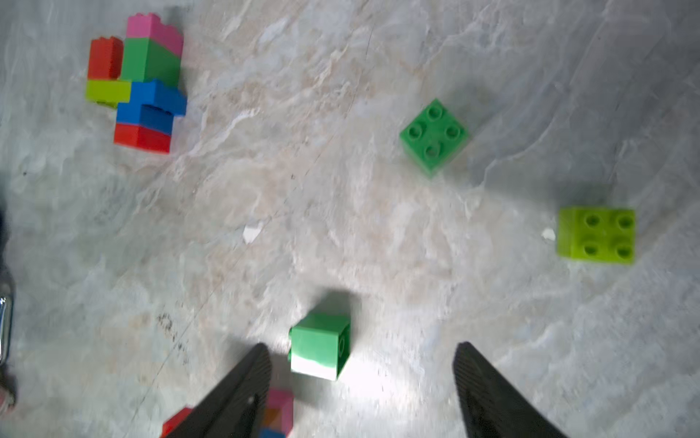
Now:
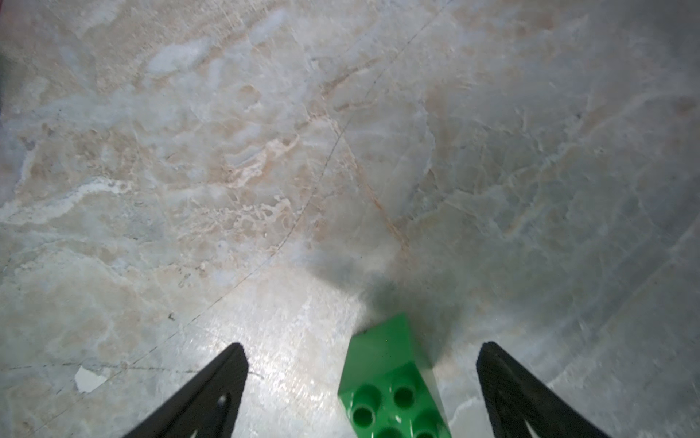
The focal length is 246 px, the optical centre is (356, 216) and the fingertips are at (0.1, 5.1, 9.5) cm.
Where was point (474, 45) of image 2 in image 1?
out of view
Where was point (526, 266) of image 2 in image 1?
[506, 62]
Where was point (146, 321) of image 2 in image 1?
[279, 184]
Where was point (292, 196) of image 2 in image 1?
[350, 78]
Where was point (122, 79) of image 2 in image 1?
[247, 54]
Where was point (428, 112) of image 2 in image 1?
[419, 0]
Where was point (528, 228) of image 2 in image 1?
[500, 39]
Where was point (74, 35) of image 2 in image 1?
[220, 42]
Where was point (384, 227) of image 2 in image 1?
[409, 75]
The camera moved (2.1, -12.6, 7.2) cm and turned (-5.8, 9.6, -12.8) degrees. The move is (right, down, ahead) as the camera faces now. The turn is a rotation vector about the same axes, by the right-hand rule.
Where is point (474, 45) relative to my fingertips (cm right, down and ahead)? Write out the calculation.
In image 1: out of view, so can't triangulate
Depth by eye ≈ 11.9 cm
Right of the camera ≈ 5.7 cm
Down from the camera ≈ -7.7 cm
Offset = (right, down, depth) - fingertips = (5.7, -7.7, 11.9) - (0.1, 5.1, 9.5) = (5.6, -12.8, 2.4) cm
Between the fingers? no
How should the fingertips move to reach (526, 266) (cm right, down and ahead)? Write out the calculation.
In image 1: (506, 62)
Lens distortion: small, but non-square pixels can throw off triangulation
Depth by eye ≈ 12.1 cm
Right of the camera ≈ 8.4 cm
Down from the camera ≈ 2.3 cm
Offset = (right, down, depth) - fingertips = (8.4, 2.3, 12.1) - (0.1, 5.1, 9.5) = (8.3, -2.8, 2.6) cm
Between the fingers? no
